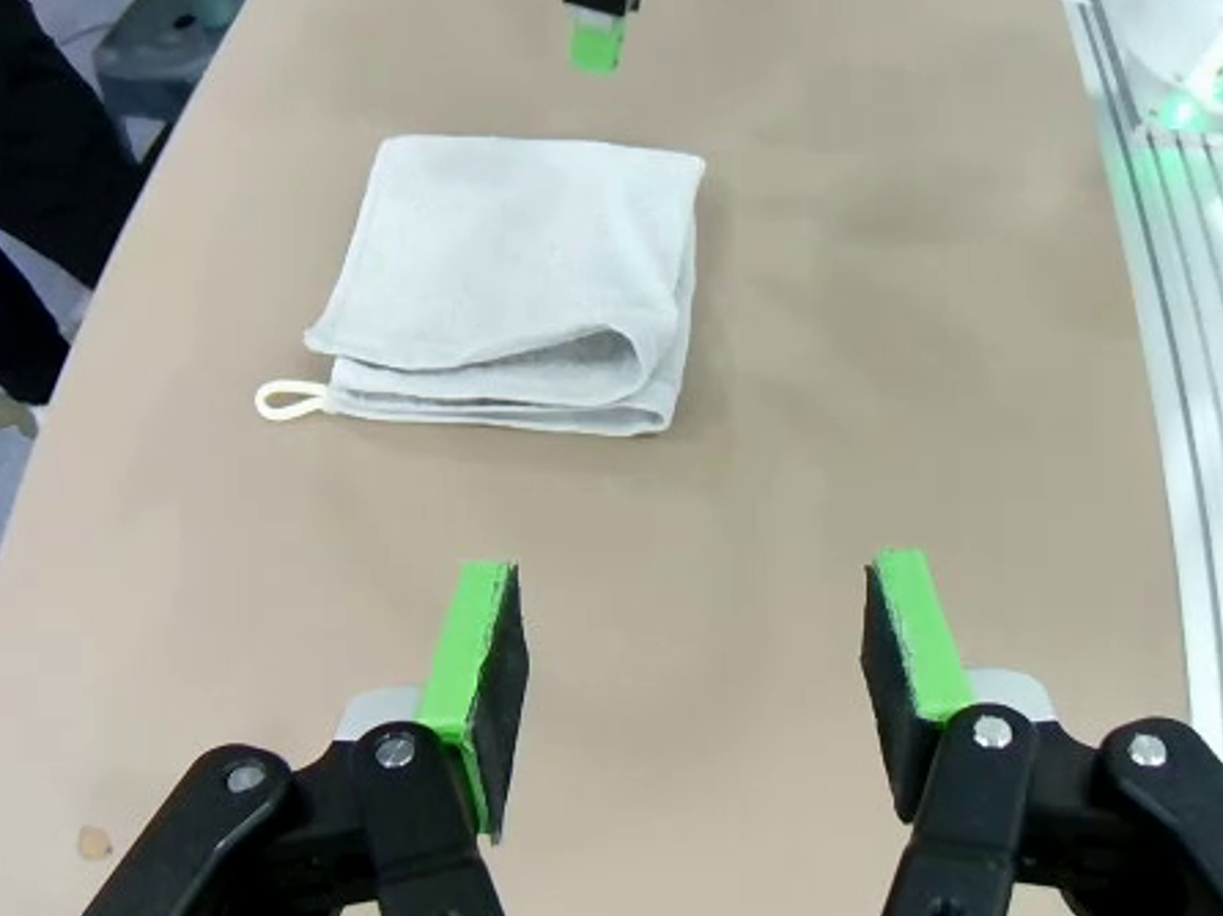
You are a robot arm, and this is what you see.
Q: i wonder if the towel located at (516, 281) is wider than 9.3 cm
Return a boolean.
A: true
